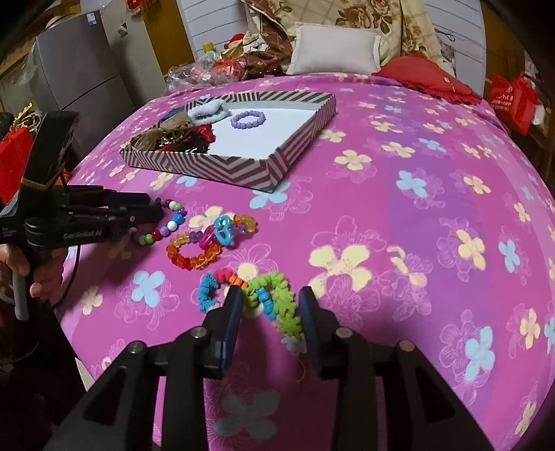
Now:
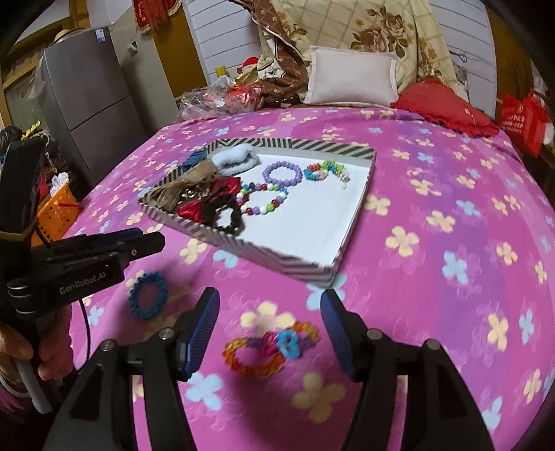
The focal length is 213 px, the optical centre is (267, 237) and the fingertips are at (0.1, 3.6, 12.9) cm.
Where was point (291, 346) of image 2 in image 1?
[225, 230]
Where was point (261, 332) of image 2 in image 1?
[204, 228]
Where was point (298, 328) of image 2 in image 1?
[236, 219]
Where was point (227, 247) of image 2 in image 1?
[188, 171]
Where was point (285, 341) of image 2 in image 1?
[220, 226]
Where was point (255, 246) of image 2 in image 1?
[205, 156]
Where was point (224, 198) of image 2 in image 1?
[193, 138]
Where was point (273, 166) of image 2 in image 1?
[242, 115]
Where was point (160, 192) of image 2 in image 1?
[138, 138]
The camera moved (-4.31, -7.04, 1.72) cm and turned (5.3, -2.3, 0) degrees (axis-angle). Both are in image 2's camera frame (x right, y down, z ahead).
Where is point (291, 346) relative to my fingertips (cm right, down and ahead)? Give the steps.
Match in image 1: (225, 230)
Lens distortion: too large to triangulate
Depth ≈ 14.0 cm
Right of the camera ≈ 1.7 cm
Down from the camera ≈ 7.9 cm
Offset = (right, down, depth) - fingertips = (1.7, 7.9, 14.0) - (0.1, 3.6, 12.9) = (1.6, 4.3, 1.1) cm
Would the fingertips close on that exact spot? no
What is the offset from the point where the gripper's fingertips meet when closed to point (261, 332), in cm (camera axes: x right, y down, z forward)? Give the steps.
Match in image 1: (204, 228)
Lens distortion: too large to triangulate
Depth ≈ 16.8 cm
Right of the camera ≈ -0.6 cm
Down from the camera ≈ 8.0 cm
Offset = (right, down, depth) - fingertips = (-0.6, 8.0, 16.8) - (0.1, 3.6, 12.9) = (-0.7, 4.4, 3.9) cm
Would the fingertips close on that exact spot? no
